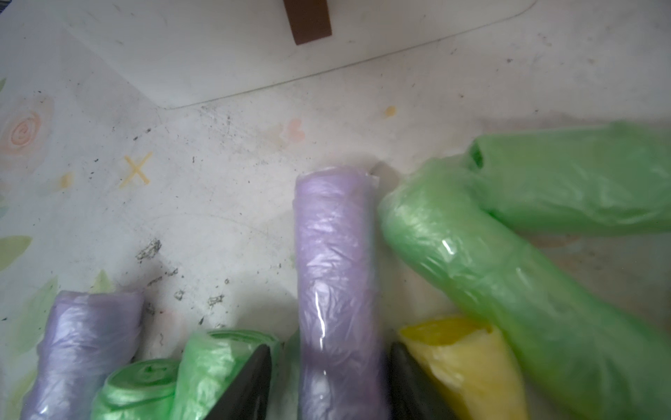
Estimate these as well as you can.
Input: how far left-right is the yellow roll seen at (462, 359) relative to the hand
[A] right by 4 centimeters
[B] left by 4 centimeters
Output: A
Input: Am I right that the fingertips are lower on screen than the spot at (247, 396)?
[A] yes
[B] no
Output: B
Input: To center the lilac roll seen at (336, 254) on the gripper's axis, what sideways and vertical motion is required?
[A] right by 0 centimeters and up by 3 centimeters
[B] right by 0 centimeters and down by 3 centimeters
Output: A
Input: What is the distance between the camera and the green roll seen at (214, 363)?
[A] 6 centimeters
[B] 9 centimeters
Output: B
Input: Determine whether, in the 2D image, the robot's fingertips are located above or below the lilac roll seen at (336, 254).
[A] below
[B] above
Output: A
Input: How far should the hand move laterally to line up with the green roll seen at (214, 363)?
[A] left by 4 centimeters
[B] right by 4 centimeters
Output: A
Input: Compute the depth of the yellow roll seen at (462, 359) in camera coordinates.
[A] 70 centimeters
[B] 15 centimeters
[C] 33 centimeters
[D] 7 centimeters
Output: D
